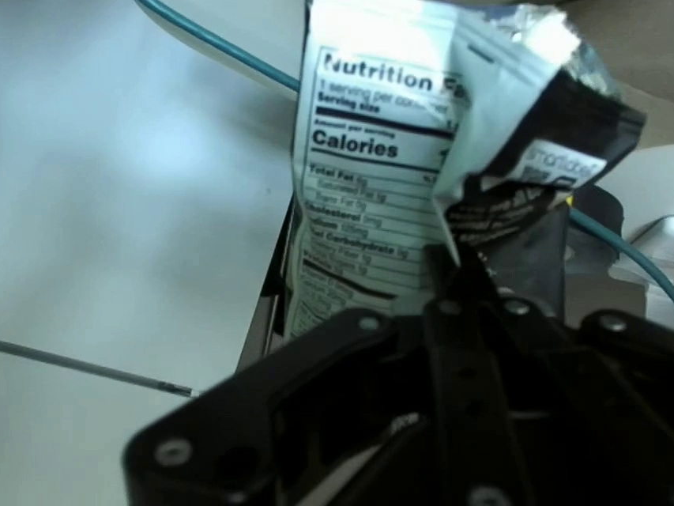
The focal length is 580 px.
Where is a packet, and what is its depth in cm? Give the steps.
Pixel: (452, 137)
Edge pixels: (292, 156), (580, 185)
Span in the image = sqrt((580 - 292)**2 + (185 - 156)**2) = 289 px
True span ~ 7.5 cm
Depth = focal length * true span / span in the image = 580 * 7.5 / 289 = 15.1 cm
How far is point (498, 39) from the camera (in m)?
0.134
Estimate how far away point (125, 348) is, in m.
0.956
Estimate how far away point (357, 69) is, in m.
0.142
